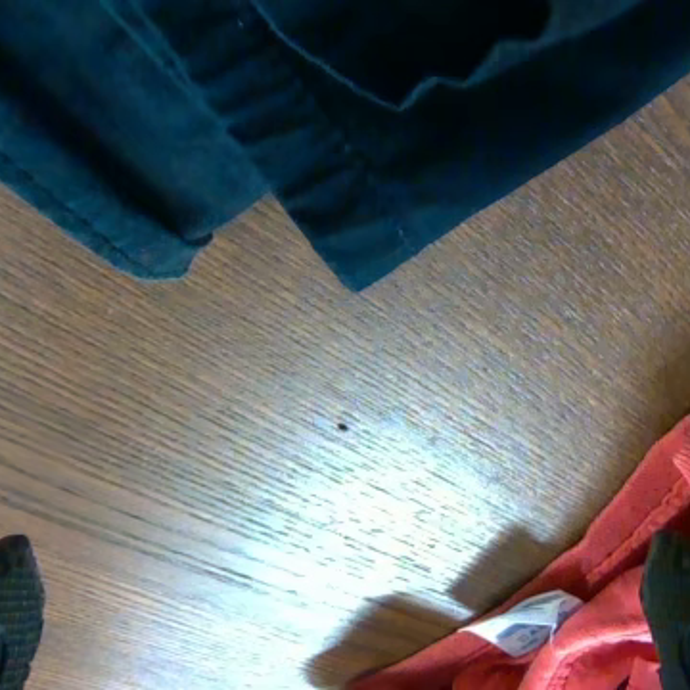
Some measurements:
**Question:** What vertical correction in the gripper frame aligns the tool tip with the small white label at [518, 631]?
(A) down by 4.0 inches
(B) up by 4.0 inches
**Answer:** A

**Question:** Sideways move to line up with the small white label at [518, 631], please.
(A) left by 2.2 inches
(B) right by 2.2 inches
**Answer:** B

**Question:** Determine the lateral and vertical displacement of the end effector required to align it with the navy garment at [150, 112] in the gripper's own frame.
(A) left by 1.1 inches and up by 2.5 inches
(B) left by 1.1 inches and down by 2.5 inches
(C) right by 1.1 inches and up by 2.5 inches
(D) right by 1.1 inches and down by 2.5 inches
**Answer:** A

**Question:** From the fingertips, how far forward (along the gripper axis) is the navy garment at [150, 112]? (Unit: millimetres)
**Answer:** 25 millimetres

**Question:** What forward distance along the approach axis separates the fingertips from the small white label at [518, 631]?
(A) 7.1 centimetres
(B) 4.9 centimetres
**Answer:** A

